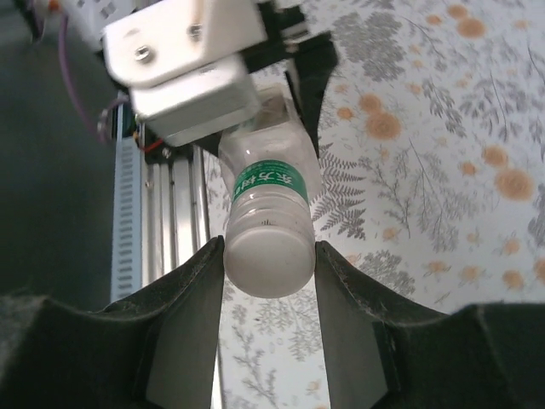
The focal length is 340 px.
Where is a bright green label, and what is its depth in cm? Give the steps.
Pixel: (266, 172)
Endpoints: (236, 181), (304, 181)
Apparent size = 304 - 236 = 68 px
True size ~ 3.6 cm
Depth = focal length * true size / apparent size = 340 * 3.6 / 68 = 18.0 cm
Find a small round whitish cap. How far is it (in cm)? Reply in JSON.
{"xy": [269, 260], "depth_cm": 13.7}
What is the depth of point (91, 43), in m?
0.38
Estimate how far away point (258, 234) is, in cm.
13.2
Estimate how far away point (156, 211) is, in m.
0.46
